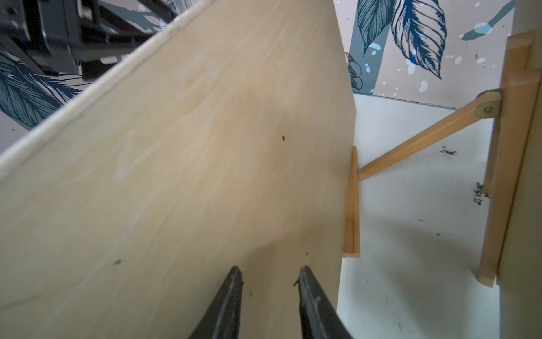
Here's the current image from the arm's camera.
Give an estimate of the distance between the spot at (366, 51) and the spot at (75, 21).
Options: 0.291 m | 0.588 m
0.588 m
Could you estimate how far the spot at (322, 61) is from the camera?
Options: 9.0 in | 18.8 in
9.0 in
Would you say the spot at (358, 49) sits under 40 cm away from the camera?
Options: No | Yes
No
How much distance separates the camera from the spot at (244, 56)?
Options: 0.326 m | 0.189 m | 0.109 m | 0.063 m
0.109 m
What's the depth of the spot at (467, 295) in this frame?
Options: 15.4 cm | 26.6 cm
26.6 cm
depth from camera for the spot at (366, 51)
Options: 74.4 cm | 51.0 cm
51.0 cm
